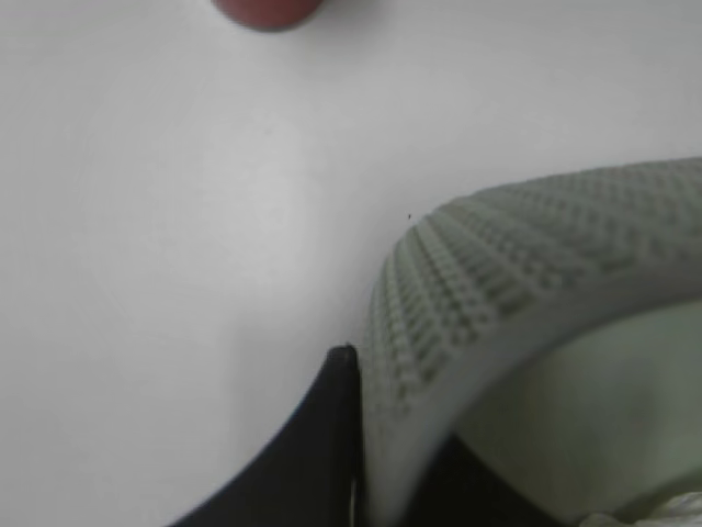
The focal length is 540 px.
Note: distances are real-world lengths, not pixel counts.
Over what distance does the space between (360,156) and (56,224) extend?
137mm

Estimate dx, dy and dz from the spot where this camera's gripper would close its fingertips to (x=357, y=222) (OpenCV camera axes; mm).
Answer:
(0, -42, 125)

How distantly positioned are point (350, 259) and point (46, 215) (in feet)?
0.442

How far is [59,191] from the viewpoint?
238 millimetres

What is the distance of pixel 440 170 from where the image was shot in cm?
24.5

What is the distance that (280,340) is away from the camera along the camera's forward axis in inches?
9.73

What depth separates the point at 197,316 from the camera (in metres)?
0.245

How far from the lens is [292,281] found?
24.6 cm

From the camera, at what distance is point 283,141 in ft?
0.792

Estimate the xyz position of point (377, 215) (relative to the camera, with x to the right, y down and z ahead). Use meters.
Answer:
(0.012, -0.014, 0.245)

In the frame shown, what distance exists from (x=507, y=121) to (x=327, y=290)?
0.367ft

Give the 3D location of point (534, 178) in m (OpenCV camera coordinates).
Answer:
(0.083, -0.030, 0.246)

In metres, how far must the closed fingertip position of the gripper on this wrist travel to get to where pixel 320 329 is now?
0.128

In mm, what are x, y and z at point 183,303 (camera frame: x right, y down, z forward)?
(-75, 26, 244)

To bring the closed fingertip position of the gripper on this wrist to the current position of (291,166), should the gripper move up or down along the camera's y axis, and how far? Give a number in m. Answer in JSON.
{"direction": "up", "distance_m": 0.067}

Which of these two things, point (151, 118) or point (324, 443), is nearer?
point (324, 443)

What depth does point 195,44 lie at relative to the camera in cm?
23.7

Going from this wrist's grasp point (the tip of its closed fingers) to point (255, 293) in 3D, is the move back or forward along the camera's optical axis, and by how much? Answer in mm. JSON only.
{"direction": "forward", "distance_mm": 125}

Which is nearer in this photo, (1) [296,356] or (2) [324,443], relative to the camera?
(2) [324,443]

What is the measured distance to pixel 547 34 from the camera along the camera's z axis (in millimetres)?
243

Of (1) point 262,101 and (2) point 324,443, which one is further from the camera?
(1) point 262,101

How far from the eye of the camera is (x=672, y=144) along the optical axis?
0.248 m

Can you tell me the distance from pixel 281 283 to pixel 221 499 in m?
0.180

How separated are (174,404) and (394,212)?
0.133 metres

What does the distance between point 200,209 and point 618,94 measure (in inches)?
7.67
